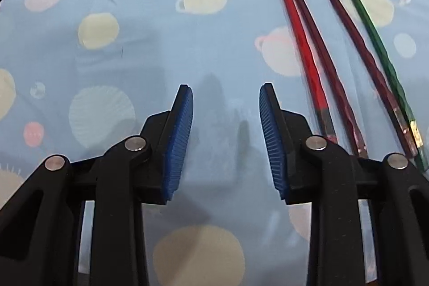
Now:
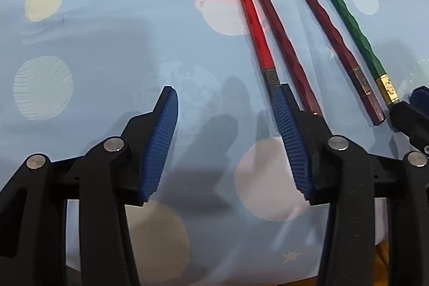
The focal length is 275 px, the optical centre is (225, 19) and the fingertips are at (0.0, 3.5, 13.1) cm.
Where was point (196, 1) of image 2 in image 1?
[256, 40]
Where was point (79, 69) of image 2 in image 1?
[141, 102]
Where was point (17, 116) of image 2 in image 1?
[72, 143]
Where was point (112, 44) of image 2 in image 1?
[175, 79]
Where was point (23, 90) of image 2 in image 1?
[79, 118]
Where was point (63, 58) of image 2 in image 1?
[123, 90]
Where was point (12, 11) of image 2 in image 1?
[62, 35]
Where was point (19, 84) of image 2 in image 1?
[75, 111]
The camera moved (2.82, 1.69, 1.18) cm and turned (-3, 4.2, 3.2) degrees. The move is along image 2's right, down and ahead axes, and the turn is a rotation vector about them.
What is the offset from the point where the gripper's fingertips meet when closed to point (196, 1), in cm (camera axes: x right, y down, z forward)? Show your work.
Match in image 1: (256, 40)
Lens distortion: small
With the camera's turn undone = (256, 40) rotated by (3, -4.2, -3.2) degrees = (236, 24)
Parallax in x = 236 - 196 = 40 px
Pixels from centre = 236 - 225 = 11 px
Depth = (focal length * move right - pixels from centre * move ahead) / parallax = (275 * 2.82 - 11 * 1.18) / 40 = (775.5 - 12.98) / 40 = 762.52 / 40 = 19.1 cm
Right of the camera = (x - centre x) * depth / focal length = (196 - 225) * 19.1 / 275 = -2.0 cm
Down from the camera = (y - centre y) * depth / focal length = (1 - 19) * 19.1 / 275 = -1.3 cm
From the fingertips = (right, down, depth) - fingertips = (-2.0, -1.3, 19.1) - (0.0, 3.5, 13.1) = (-2.0, -4.8, 6.0) cm
Between the fingers? no
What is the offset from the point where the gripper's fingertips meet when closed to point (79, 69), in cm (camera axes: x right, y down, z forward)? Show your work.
Match in image 1: (141, 102)
Lens distortion: too large to triangulate
Depth by eye ~ 15.5 cm
Right of the camera ~ -9.3 cm
Down from the camera ~ 3.2 cm
From the fingertips = (right, down, depth) - fingertips = (-9.3, 3.2, 15.5) - (0.0, 3.5, 13.1) = (-9.3, -0.3, 2.4) cm
Between the fingers? no
